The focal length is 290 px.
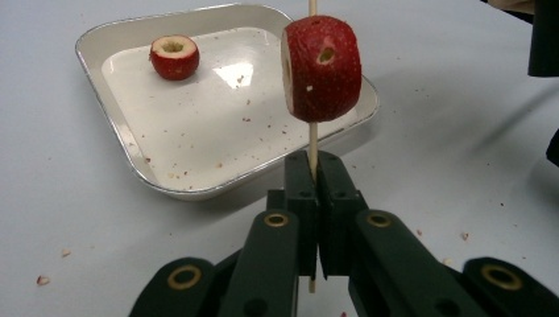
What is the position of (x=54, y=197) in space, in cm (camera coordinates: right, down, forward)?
(-10.2, 1.7, 12.8)

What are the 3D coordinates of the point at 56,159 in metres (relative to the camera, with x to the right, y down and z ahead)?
(-0.111, 0.000, 0.140)

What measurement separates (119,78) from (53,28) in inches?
3.22

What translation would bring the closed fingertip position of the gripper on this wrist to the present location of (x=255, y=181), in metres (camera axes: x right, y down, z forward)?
(-0.022, 0.004, 0.035)

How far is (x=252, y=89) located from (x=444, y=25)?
0.257m

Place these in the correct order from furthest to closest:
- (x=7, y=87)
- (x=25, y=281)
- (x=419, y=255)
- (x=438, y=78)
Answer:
(x=438, y=78)
(x=7, y=87)
(x=25, y=281)
(x=419, y=255)

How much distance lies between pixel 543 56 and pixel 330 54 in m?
0.120

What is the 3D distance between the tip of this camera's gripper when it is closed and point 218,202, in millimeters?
49

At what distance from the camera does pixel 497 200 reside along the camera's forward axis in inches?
6.51

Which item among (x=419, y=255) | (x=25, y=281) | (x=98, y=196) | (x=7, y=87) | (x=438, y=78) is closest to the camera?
(x=419, y=255)

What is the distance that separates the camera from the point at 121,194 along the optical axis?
0.134 meters

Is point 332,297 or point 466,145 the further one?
point 466,145

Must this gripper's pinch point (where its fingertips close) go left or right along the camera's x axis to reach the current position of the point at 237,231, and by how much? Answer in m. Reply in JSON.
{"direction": "left", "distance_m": 0.029}

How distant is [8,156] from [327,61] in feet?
0.523

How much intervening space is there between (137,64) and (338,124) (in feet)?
0.456

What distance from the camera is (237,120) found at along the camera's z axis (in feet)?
0.559

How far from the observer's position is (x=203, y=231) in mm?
128

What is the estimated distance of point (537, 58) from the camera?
130 mm

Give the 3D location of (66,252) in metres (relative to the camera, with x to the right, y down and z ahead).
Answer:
(-0.086, 0.038, 0.115)

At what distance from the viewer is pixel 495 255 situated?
5.59 inches

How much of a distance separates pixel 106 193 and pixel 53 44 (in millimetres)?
137

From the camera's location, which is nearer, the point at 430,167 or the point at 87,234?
the point at 87,234

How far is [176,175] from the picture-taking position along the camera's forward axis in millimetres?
141

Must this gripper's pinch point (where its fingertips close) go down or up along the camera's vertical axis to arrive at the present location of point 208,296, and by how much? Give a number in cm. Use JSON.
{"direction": "down", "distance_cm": 1.8}

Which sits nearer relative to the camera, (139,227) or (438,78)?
(139,227)

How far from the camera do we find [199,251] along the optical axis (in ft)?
0.402

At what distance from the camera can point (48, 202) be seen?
126 millimetres
